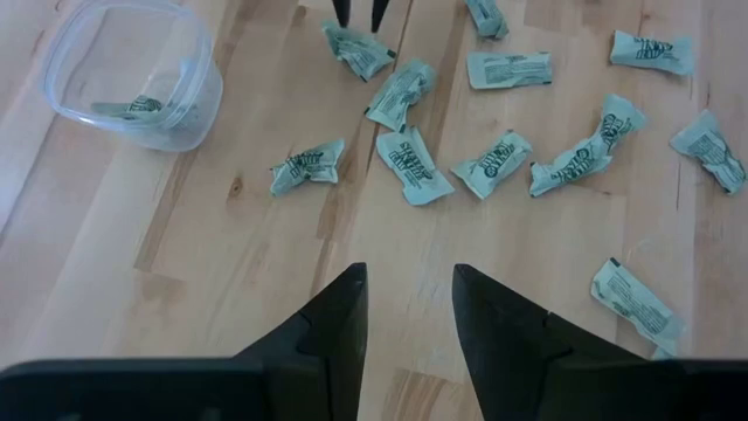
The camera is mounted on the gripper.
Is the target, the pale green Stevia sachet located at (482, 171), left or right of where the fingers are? Right
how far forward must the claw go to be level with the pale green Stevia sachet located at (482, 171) 14.6 cm
